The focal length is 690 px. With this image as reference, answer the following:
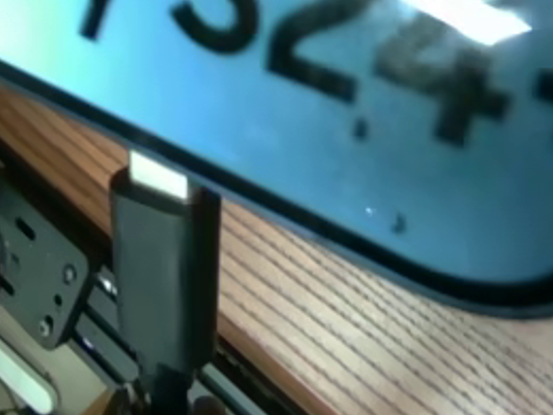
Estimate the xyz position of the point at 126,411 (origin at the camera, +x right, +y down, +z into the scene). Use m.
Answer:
(-0.019, 0.025, 0.084)

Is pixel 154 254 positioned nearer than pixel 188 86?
No

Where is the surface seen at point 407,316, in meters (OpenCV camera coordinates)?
(0.051, 0.043, 0.288)

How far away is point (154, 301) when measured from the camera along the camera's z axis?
0.291 feet

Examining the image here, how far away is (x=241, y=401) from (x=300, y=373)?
0.098ft

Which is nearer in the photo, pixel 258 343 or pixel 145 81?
pixel 145 81

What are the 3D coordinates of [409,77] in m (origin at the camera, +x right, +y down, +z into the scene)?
(0.006, -0.006, 0.034)

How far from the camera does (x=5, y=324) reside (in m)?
1.93

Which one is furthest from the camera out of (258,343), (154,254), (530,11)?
(258,343)

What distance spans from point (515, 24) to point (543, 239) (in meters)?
0.01

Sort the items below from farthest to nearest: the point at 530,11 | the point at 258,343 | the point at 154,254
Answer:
1. the point at 258,343
2. the point at 154,254
3. the point at 530,11

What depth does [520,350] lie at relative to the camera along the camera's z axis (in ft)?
0.89

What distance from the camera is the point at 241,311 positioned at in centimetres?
32.7

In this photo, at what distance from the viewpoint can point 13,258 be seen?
357 millimetres

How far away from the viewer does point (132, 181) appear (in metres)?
0.09

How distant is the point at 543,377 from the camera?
0.27m

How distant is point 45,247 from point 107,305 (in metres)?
0.04

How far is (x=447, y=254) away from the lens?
3.8 cm

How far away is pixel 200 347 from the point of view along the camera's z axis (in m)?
0.09

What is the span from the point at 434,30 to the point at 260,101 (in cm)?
1.1

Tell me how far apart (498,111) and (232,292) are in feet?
0.98

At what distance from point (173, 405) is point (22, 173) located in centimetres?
30.5

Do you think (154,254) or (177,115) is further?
(154,254)
